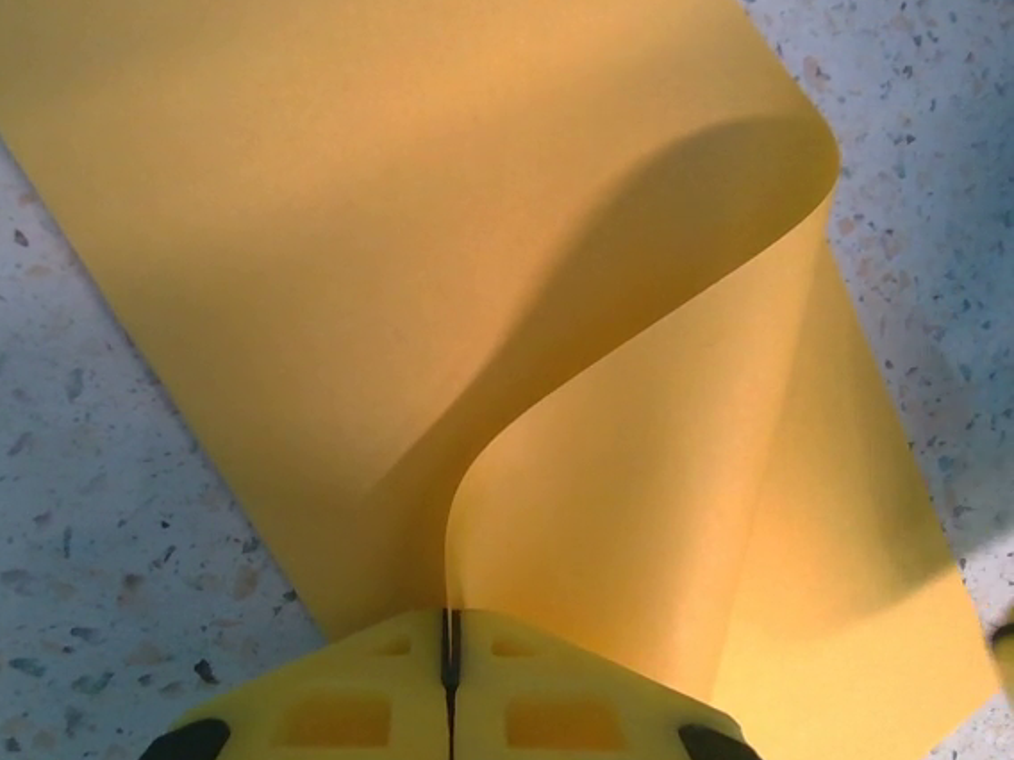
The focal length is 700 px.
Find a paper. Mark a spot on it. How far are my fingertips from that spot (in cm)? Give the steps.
Where the fingertips would meet: at (452, 648), depth ~ 9.3 cm
Paper: at (456, 243), depth ~ 9.1 cm
Ahead = object depth - fingertip depth = 9.1 - 9.3 = -0.2 cm
Right of the fingertips ~ 0.0 cm
Down from the fingertips ~ -5.4 cm
Total distance = sqrt(ahead**2 + right**2 + down**2) = sqrt((-0.2)**2 + 0.0**2 + (-5.4)**2) = 5.4 cm
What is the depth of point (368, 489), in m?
0.090
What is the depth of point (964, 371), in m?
0.117
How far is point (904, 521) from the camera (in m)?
0.116
